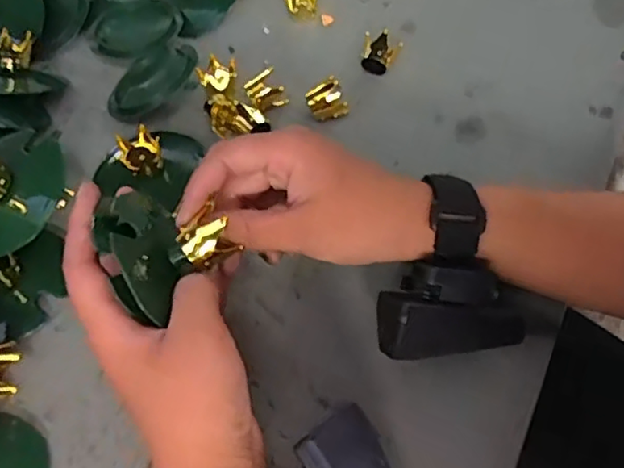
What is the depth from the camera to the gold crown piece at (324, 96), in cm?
44.0
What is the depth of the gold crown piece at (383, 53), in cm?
46.4
